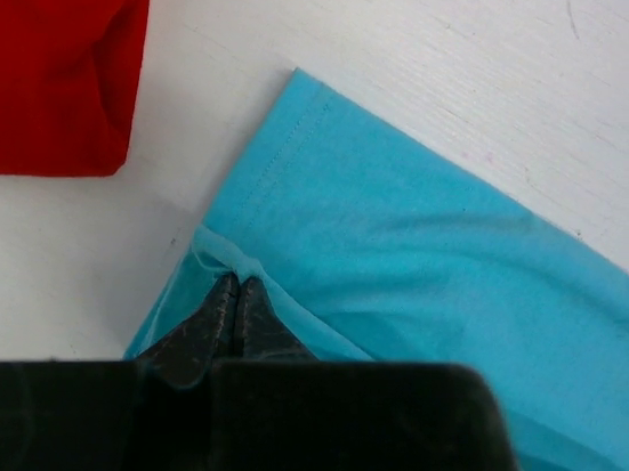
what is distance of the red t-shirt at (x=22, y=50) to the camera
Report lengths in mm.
149
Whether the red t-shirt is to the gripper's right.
No
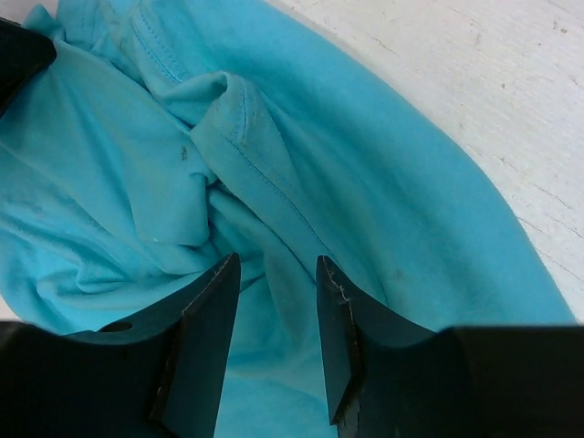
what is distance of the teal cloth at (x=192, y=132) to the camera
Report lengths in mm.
177
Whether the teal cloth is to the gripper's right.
No
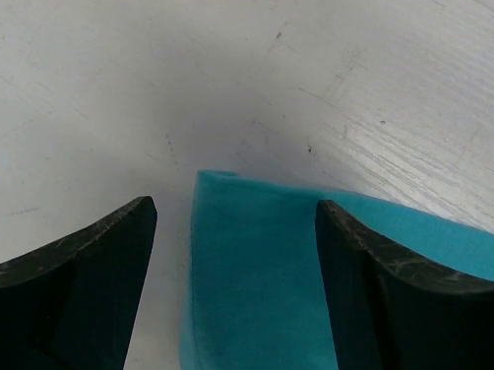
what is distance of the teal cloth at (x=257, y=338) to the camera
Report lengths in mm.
166
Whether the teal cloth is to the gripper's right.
Yes
